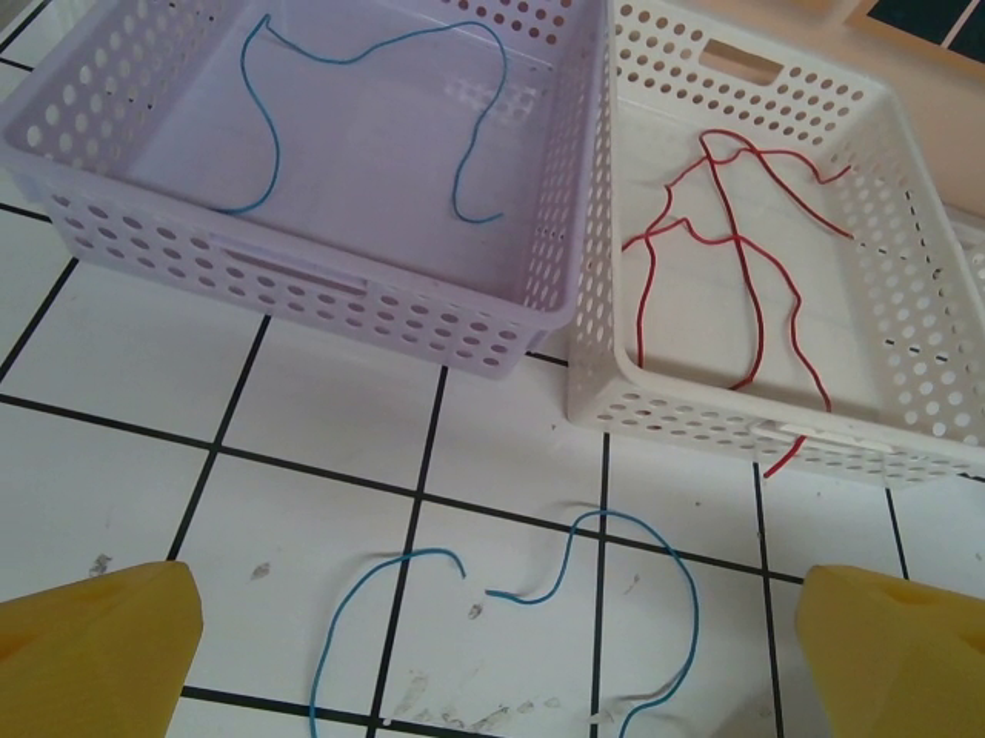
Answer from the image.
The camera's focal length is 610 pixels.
**Which way is the white basket at (890, 322), left or right of the gripper jaws?**
Right

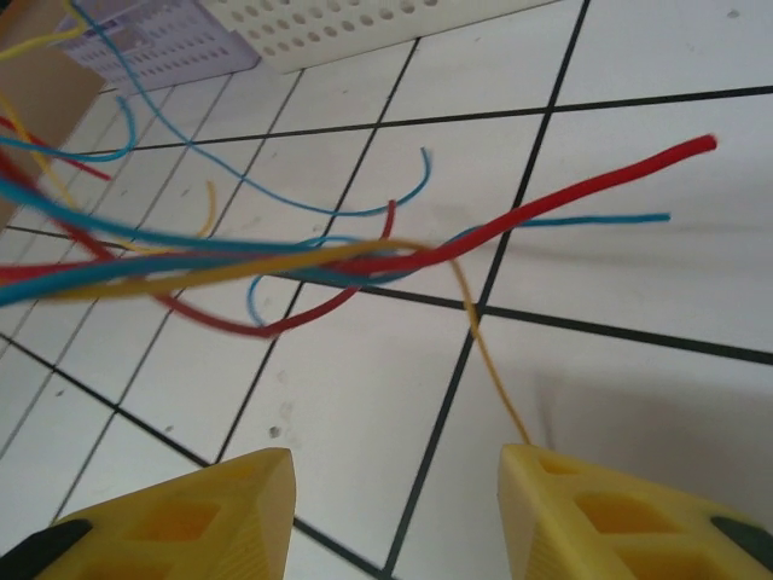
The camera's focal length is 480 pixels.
**Which way is the white basket at (296, 35), left or right of the gripper jaws?**
Left

